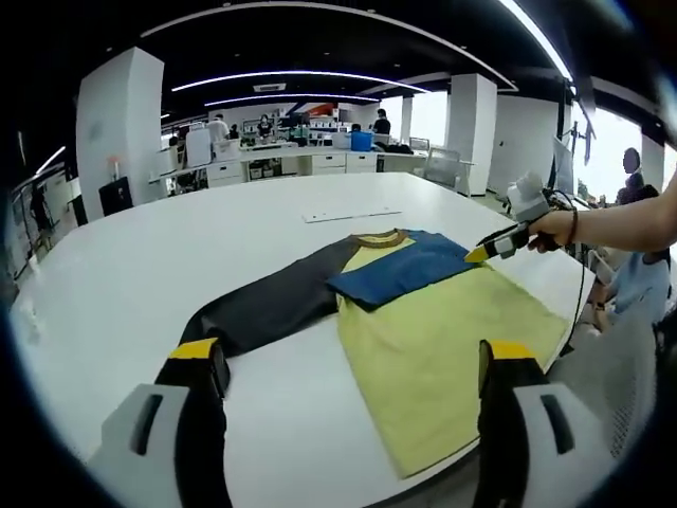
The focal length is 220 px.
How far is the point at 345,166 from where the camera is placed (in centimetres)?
245.2

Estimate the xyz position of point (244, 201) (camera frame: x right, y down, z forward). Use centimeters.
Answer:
(-36.8, -16.5, 72.1)

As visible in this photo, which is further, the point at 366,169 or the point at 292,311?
the point at 366,169

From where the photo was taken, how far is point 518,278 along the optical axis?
37.5 centimetres

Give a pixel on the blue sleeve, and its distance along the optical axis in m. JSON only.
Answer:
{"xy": [402, 270], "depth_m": 0.387}

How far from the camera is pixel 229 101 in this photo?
4977mm

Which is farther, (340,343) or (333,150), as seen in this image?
(333,150)

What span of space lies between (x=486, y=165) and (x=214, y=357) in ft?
17.132

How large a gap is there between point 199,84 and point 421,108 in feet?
19.153

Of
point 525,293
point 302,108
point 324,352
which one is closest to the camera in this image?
point 324,352

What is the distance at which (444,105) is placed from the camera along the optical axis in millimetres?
4522

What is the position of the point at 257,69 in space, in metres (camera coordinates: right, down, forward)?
(-1.976, -3.874, 3.379)

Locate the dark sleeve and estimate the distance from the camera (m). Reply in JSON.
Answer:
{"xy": [264, 307], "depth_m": 0.297}

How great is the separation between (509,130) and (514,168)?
93.2 centimetres

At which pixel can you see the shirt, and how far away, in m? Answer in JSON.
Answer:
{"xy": [424, 318], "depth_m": 0.292}

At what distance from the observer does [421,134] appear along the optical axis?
5.551 m

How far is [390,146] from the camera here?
107.83 inches

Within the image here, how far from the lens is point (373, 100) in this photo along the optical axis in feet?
21.034

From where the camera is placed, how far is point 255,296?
0.314 m

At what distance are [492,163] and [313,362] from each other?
19.051 feet
